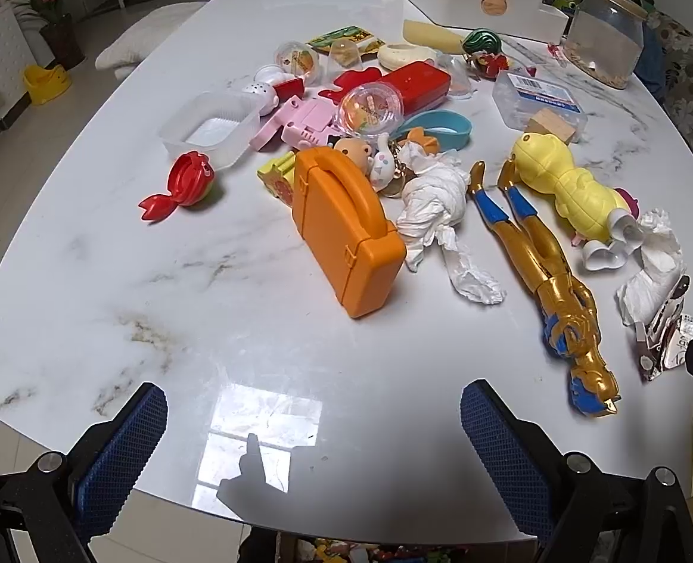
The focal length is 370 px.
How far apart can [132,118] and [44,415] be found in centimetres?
28.5

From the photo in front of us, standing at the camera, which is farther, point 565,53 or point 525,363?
point 565,53

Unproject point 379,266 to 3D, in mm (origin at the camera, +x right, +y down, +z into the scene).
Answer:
(14, -6, 158)

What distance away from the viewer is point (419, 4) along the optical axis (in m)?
0.436

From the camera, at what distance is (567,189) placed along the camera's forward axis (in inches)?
8.49

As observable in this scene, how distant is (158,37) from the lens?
3.109 feet

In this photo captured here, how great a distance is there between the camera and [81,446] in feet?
0.216

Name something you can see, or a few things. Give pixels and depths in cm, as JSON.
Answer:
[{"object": "orange case", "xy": [344, 233], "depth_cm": 16.7}]

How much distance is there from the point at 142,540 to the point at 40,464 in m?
0.964

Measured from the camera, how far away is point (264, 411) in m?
0.175

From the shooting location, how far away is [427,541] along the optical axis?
0.476ft

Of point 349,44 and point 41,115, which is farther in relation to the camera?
point 41,115

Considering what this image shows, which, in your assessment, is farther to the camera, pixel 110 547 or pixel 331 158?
pixel 110 547

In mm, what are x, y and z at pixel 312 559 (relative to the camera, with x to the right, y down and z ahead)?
(-53, 535, 556)

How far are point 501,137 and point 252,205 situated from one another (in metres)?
0.222

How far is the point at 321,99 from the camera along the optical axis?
10.07 inches

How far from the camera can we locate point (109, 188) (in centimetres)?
24.8

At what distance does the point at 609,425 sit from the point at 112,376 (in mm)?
303
